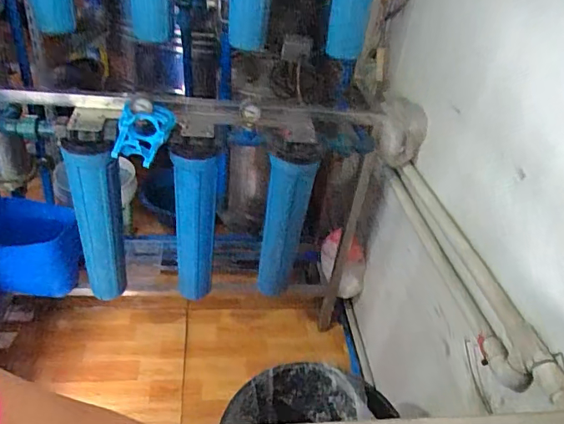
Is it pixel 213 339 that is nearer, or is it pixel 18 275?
pixel 18 275

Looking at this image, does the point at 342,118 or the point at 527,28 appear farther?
the point at 342,118

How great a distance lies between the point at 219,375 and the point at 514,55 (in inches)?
53.89

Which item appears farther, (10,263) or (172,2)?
(172,2)

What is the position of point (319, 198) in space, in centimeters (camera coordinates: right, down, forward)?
(14.0, -5.1, 176.0)

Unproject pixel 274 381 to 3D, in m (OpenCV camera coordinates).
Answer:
(-0.015, 0.370, 1.039)

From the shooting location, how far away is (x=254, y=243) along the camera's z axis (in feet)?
6.358

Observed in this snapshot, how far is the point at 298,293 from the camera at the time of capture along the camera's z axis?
1.917 meters

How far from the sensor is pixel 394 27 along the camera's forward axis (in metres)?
1.625

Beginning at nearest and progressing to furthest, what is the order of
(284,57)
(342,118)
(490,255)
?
(490,255) → (342,118) → (284,57)

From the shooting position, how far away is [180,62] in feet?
6.939

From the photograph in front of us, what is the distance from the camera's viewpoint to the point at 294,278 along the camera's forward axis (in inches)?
75.12

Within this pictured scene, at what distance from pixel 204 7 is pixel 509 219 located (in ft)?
3.953

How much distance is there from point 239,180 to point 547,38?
45.85 inches

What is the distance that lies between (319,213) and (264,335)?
57.5 centimetres

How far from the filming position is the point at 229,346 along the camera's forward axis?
177.6 cm

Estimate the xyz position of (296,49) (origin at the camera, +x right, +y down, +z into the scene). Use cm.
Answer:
(4.9, -54.9, 161.4)

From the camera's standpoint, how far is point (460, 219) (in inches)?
44.96

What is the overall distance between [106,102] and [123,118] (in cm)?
12.3

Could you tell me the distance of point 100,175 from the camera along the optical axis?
1.176 meters

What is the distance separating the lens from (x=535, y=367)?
78.0cm

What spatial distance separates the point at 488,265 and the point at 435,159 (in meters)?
0.387

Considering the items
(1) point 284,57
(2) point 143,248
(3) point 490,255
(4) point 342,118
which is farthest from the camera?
(2) point 143,248
